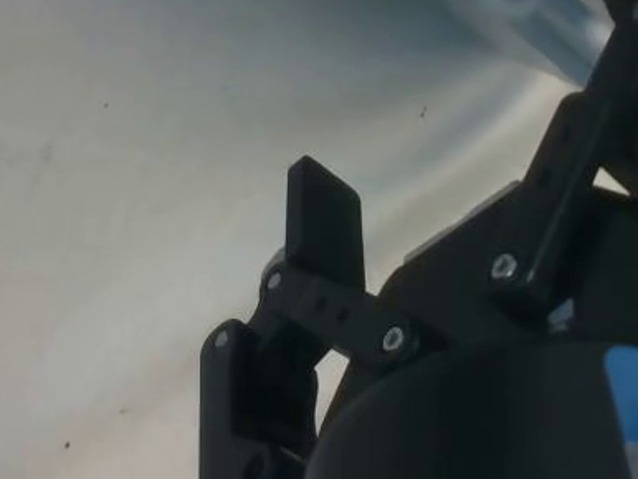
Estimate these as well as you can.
1. From where this photo was taken, how far away is the spot at <119, 248>?
~52.0 centimetres.
2. What is the depth value of the spot at <30, 276>?
~51.1 centimetres.
3. What distance separates the spot at <43, 392> from the camera?
~53.8 centimetres.
4. Between the spot at <98, 2> and the spot at <119, 248>, what's the distance?
~12.6 centimetres.
5. Relative to the camera, is the spot at <166, 355> farther off than the spot at <98, 2>? (Y/N)
Y.
6. What's the length of the vector from the spot at <376, 81> to the spot at <42, 377>?
~23.5 centimetres.
